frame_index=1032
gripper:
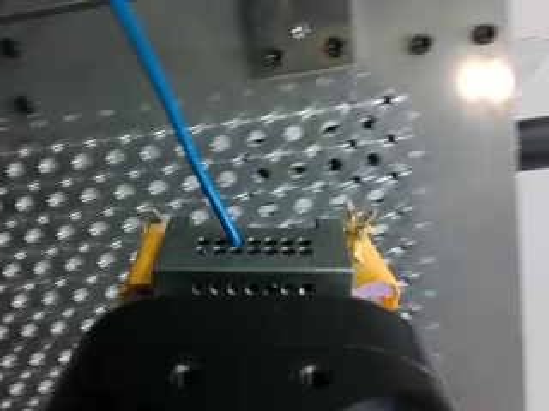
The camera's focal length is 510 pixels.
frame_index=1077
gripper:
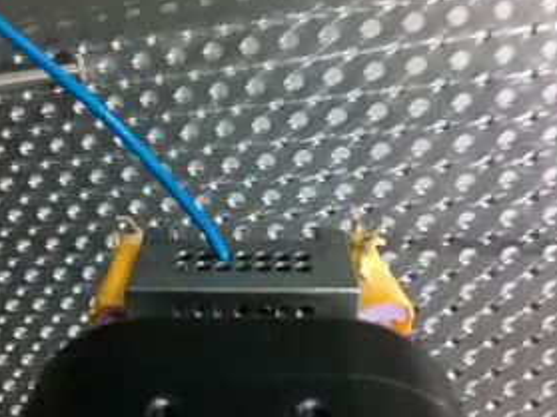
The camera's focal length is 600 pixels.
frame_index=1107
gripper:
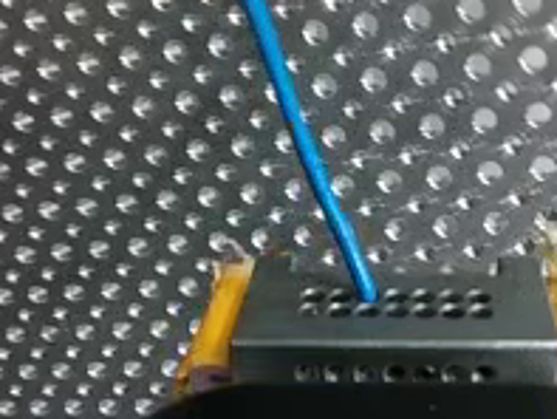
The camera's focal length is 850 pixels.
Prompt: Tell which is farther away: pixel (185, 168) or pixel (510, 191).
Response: Pixel (185, 168).

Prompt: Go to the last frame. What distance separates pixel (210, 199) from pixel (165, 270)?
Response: 4.7 cm.

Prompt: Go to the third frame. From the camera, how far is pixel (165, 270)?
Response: 42.2 cm.

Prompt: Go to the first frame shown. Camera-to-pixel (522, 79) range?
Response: 30.7 cm.

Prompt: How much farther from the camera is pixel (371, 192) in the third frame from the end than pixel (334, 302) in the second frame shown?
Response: 19.8 cm.

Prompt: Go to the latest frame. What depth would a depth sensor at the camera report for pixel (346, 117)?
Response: 36.1 cm.

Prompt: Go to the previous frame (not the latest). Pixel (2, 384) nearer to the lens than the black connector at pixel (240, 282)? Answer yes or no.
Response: No.

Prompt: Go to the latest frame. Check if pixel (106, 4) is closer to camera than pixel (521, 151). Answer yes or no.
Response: No.

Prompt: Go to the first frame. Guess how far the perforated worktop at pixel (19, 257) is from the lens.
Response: 31.0 cm.

